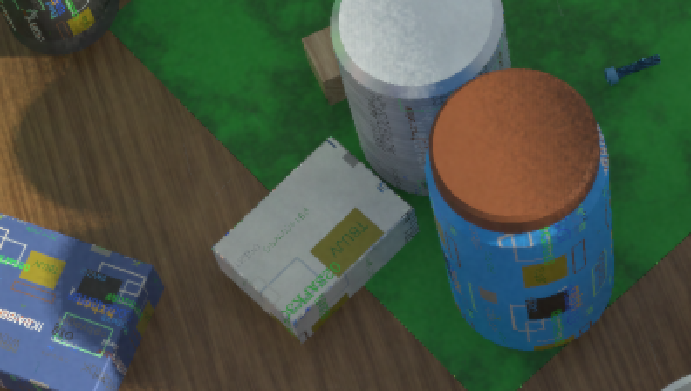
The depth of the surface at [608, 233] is 100 centimetres.
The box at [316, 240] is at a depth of 107 centimetres.
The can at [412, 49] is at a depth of 101 centimetres.
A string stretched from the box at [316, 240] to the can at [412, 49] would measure 11 centimetres.
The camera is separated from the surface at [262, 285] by 106 centimetres.
